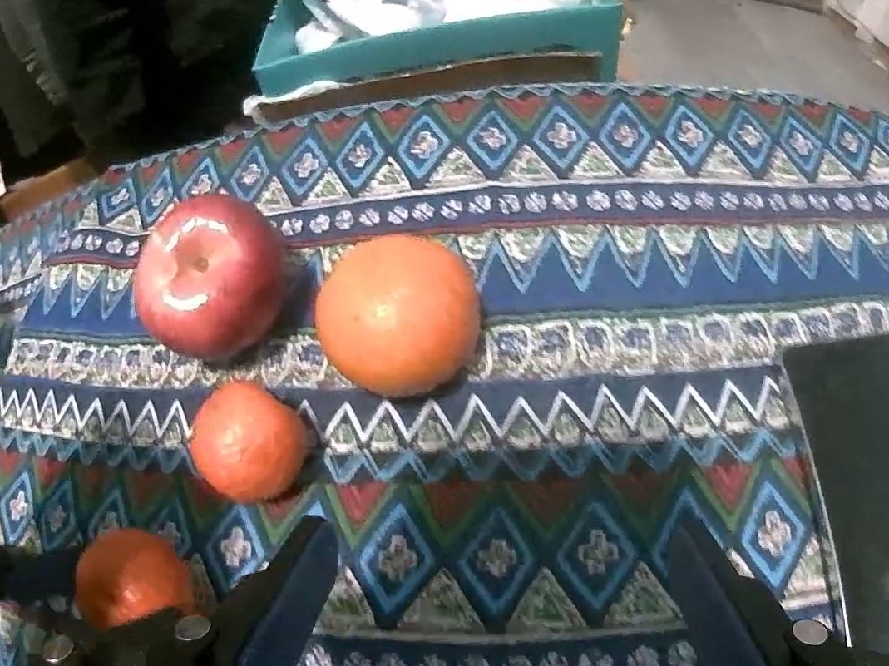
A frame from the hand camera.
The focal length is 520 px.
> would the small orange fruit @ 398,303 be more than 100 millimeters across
No.
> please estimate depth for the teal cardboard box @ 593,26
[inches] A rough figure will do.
15 inches.
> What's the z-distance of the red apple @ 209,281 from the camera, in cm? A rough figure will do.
17 centimeters.
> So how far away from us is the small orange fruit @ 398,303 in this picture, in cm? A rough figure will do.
17 centimeters.
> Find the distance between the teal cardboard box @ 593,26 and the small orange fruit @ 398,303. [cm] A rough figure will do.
39 centimeters.
